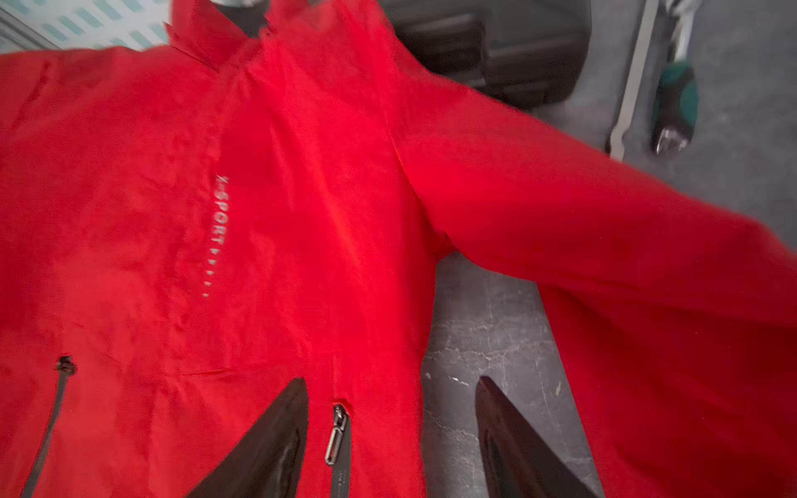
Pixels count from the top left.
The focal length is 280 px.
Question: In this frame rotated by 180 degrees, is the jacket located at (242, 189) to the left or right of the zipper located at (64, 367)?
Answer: left

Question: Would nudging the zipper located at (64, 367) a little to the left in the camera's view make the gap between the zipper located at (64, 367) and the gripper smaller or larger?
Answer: larger

